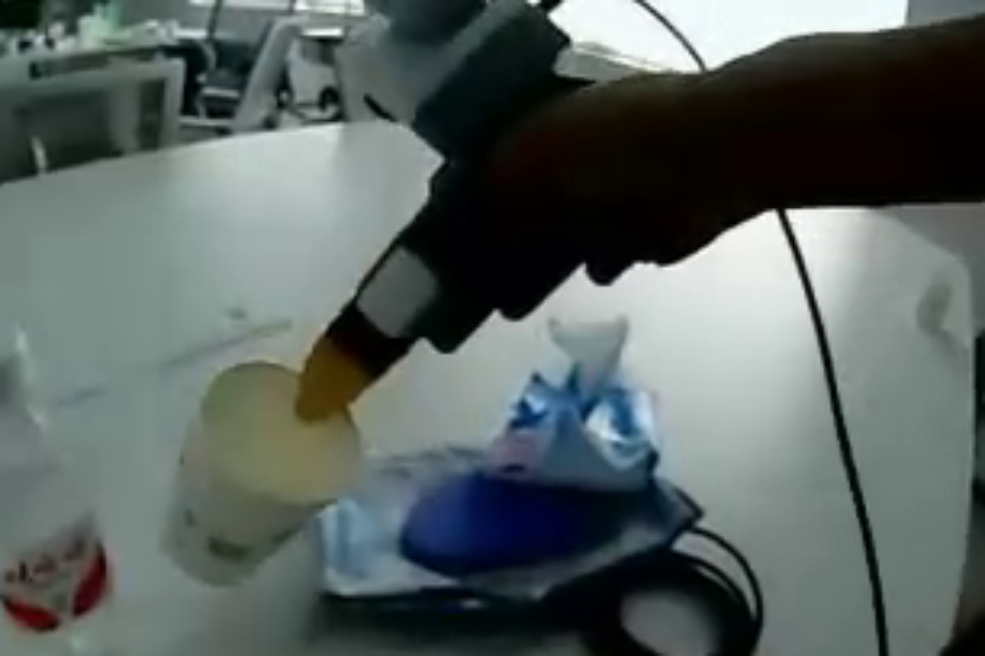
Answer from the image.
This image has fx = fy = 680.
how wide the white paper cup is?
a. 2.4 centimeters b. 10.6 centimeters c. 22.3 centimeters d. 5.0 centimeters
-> d
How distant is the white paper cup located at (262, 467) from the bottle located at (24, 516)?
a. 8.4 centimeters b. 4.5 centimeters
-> a
